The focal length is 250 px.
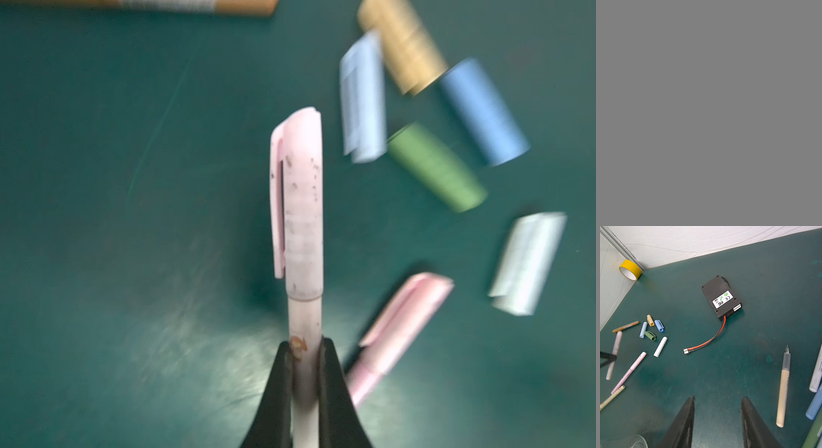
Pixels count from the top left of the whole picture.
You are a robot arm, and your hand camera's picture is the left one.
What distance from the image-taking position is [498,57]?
14.7cm

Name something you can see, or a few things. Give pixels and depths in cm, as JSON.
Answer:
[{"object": "pale pink pen", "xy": [303, 303], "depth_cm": 8.5}]

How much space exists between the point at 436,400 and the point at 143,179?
7.79 inches

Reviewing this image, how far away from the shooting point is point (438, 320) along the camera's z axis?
0.147m

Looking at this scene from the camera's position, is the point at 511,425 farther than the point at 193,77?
Yes

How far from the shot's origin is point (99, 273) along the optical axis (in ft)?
0.407

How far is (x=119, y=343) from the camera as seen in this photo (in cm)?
12.6

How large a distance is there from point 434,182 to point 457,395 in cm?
11.9

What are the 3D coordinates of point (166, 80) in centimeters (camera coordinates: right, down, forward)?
(-6.6, -6.7, 12.4)

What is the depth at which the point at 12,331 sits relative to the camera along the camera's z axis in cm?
12.0

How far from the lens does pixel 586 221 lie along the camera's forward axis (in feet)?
0.520

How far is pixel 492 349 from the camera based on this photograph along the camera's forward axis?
153mm

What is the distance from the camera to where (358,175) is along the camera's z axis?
138mm

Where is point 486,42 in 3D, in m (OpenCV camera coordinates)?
(0.113, -0.102, 0.146)

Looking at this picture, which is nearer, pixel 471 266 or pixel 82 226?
pixel 82 226

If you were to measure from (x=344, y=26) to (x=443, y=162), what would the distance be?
88mm

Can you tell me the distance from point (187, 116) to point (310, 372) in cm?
12.2
